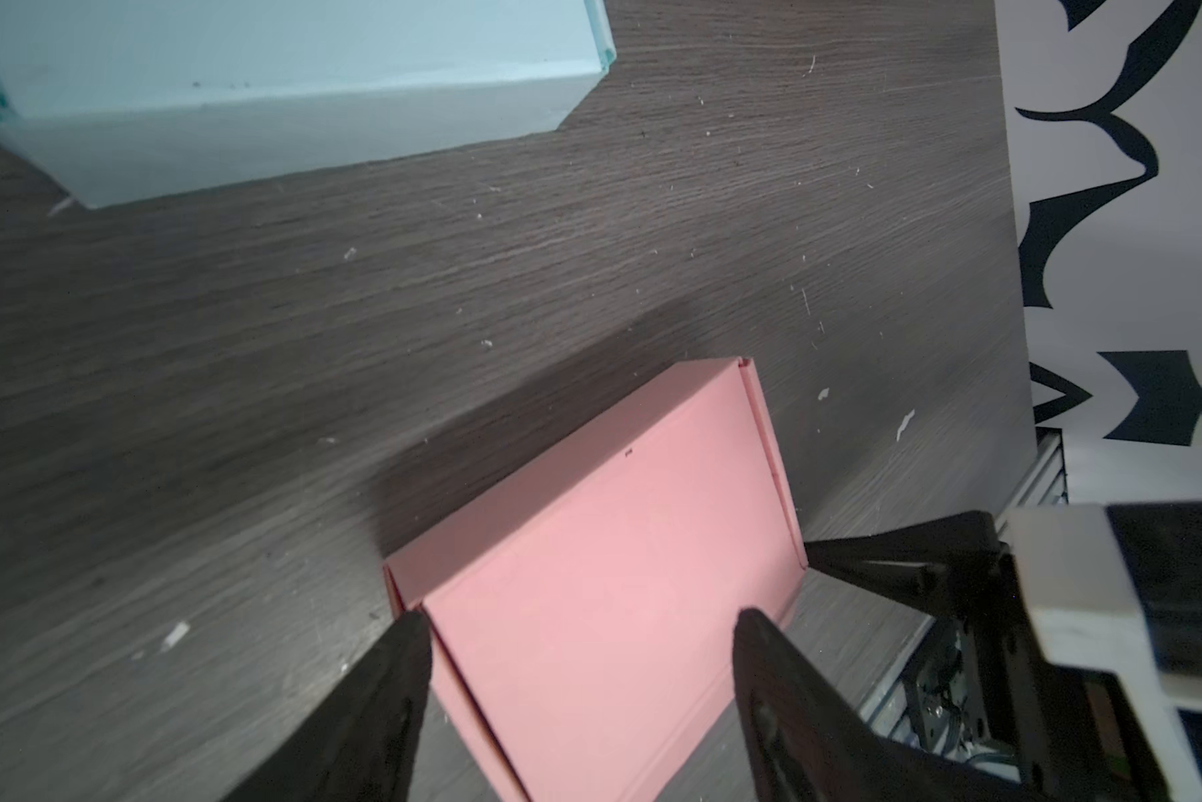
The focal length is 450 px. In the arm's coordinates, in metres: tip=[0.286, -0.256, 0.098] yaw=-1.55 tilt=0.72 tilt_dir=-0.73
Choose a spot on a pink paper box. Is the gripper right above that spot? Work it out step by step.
Pink paper box: pixel (585, 583)
Going straight down, the gripper lands at: (499, 575)
Error right in the image ≈ 0.030 m
Error up in the image ≈ -0.008 m
Image right, in the arm's axes = (cos(yaw), sin(yaw)) = (cos(-1.55), sin(-1.55)) = (0.021, -1.000)
Image up, in the arm's axes = (-sin(yaw), cos(yaw)) = (1.000, 0.021)
Move = error right × image right + error up × image up = 0.030 × (0.021, -1.000) + (-0.008) × (1.000, 0.021) = (-0.007, -0.030) m
Target = tip + move = (0.286, -0.256) + (-0.007, -0.030) = (0.279, -0.286) m
Distance to move = √((-0.007)² + (-0.030)²) = 0.031 m
Lined up (within 0.02 m)? 0.031 ≥ 0.02, so no
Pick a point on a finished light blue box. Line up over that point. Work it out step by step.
Finished light blue box: pixel (149, 98)
Going straight down, the gripper lands at: (499, 575)
Error right in the image ≈ -0.077 m
Error up in the image ≈ 0.106 m
Image right, in the arm's axes = (cos(yaw), sin(yaw)) = (cos(-1.55), sin(-1.55)) = (0.021, -1.000)
Image up, in the arm's axes = (-sin(yaw), cos(yaw)) = (1.000, 0.021)
Move = error right × image right + error up × image up = -0.077 × (0.021, -1.000) + 0.106 × (1.000, 0.021) = (0.104, 0.079) m
Target = tip + move = (0.286, -0.256) + (0.104, 0.079) = (0.390, -0.177) m
Distance to move = √(0.104² + 0.079²) = 0.131 m
Lined up to begin with (within 0.02 m)? 0.131 ≥ 0.02, so no
